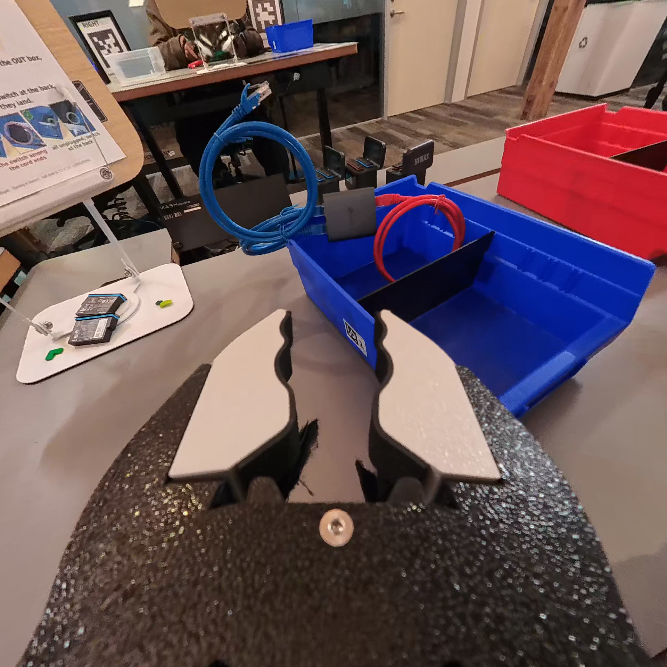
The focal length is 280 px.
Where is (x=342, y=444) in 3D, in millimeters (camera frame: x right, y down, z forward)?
(8, 102, 258)

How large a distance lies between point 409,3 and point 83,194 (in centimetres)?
444.0

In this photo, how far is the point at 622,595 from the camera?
0.580 feet

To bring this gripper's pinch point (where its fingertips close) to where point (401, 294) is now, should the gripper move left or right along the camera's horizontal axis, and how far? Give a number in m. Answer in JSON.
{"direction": "right", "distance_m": 0.071}

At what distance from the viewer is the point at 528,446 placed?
68 millimetres

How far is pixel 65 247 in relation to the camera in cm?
215.1

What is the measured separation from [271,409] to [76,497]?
0.305 metres

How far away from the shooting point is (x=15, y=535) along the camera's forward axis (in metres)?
0.238

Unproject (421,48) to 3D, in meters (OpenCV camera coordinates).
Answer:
(1.038, -3.357, 3.299)

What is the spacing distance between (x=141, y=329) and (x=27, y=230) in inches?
110.68

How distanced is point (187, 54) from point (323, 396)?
210.7 centimetres

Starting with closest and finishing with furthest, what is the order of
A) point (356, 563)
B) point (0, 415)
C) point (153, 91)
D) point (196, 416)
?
point (356, 563) < point (196, 416) < point (0, 415) < point (153, 91)

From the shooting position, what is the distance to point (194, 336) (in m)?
0.373

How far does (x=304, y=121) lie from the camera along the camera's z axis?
11.504ft

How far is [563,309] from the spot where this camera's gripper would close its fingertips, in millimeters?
277

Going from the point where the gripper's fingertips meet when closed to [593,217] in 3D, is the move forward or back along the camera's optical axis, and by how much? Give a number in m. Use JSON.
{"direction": "forward", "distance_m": 0.252}

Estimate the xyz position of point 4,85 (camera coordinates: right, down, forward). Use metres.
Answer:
(-0.330, -0.248, 0.281)

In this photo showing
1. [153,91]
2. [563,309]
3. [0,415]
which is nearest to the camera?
[563,309]

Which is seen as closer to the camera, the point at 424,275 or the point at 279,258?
the point at 424,275

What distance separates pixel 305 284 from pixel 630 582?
1.214 ft

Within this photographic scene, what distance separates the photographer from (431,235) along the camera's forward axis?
0.399 m

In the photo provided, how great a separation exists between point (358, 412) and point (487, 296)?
0.227 meters

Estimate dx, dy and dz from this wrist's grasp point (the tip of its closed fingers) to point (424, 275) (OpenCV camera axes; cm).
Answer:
(9.6, -5.2, 15.3)

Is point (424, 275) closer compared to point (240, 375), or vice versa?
point (240, 375)

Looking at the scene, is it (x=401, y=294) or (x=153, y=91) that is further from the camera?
(x=153, y=91)

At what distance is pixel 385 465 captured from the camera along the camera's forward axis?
7.4cm

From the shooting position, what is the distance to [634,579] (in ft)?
0.593
